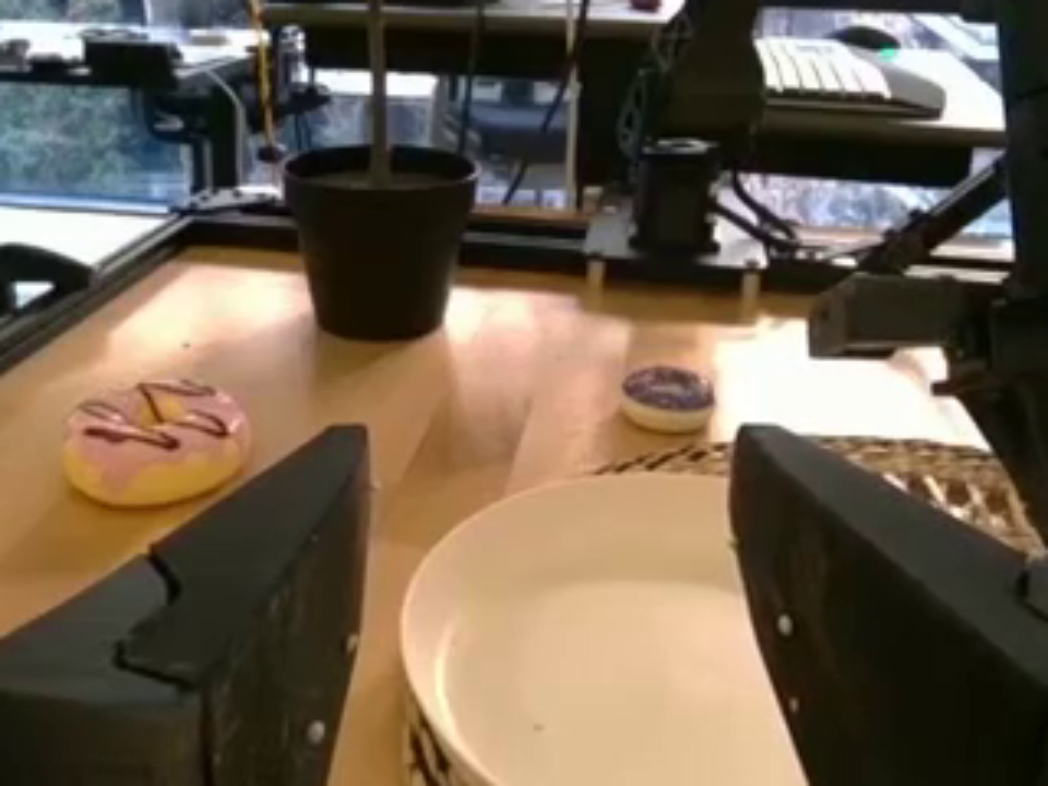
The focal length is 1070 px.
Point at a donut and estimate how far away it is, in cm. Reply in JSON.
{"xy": [152, 437], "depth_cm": 43.5}
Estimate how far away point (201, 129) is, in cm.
215.5
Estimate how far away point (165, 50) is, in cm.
186.5
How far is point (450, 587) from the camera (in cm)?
33.9
